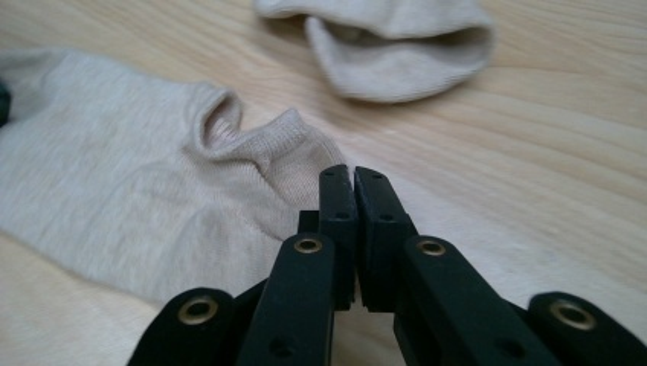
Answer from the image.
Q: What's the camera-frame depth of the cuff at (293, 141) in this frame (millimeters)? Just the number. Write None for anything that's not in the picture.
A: 107
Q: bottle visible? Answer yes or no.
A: No
